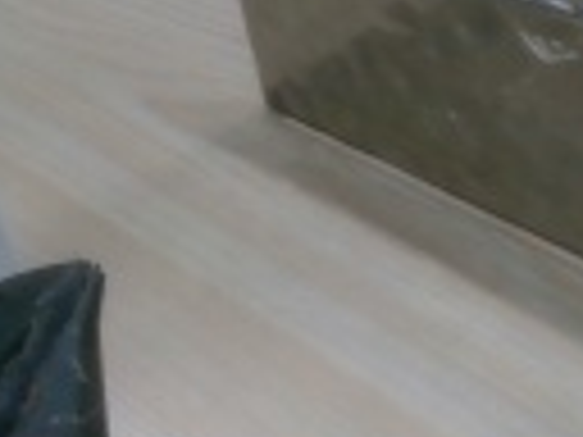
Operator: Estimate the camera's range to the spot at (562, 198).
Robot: 25.9 cm.
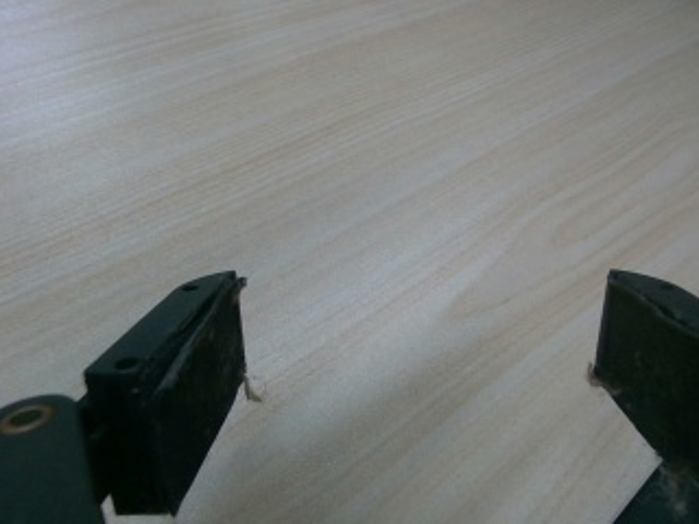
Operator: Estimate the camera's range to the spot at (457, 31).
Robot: 28.5 cm.
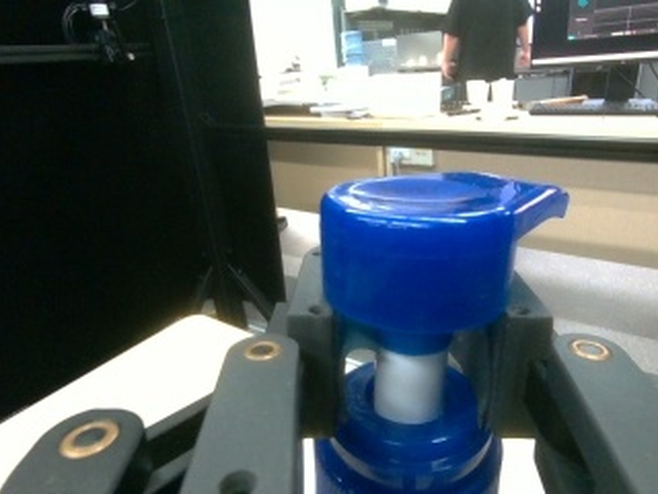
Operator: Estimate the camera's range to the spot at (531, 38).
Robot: 156.2 cm.
